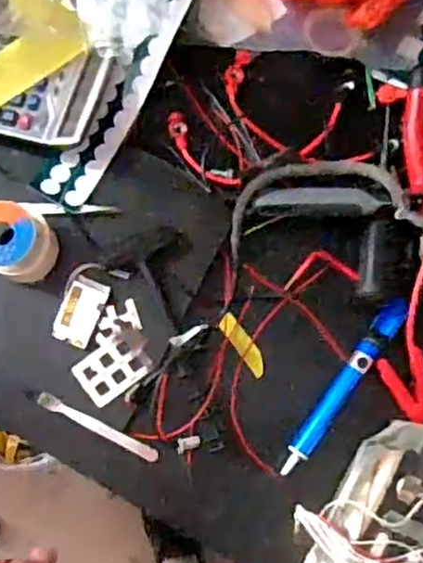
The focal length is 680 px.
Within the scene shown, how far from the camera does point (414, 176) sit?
24.96 inches

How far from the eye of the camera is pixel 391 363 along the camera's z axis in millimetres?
615

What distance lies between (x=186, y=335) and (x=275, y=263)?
11.0cm

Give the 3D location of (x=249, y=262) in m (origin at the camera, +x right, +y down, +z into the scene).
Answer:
(0.034, -0.017, 0.630)

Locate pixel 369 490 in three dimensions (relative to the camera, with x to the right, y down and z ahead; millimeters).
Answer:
(125, 166, 535)

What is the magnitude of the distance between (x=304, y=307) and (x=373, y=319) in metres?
0.06

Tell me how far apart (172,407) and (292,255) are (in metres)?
0.18

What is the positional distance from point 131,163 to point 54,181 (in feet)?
0.24

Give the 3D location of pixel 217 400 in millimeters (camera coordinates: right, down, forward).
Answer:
(5, 108, 606)

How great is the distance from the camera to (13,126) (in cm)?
61.0

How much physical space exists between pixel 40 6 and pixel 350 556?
525 mm

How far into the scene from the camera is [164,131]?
64.8cm

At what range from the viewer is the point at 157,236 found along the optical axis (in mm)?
616

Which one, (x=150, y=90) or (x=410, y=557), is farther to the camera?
(x=150, y=90)

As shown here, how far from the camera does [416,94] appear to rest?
63.1 centimetres

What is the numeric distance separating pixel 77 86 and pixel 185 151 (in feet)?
0.37

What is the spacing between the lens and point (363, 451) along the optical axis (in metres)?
0.59

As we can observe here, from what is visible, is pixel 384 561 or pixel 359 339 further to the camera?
pixel 359 339

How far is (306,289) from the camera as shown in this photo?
63.5 centimetres

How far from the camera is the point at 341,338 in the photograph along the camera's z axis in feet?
2.07
